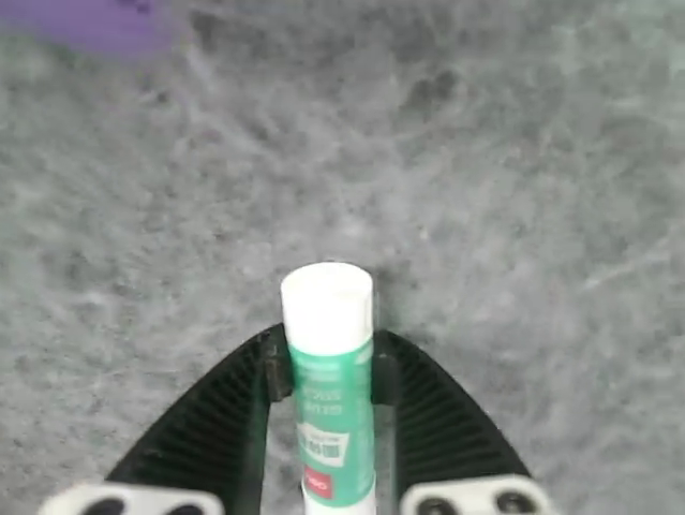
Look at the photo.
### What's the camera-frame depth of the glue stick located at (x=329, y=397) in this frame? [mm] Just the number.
119

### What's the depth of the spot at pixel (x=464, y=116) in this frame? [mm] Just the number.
115

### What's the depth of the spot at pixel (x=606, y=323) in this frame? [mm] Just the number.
140

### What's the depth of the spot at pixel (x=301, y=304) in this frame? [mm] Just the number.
108

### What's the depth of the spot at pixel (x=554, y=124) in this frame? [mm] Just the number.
115

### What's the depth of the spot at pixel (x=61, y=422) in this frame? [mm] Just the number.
165

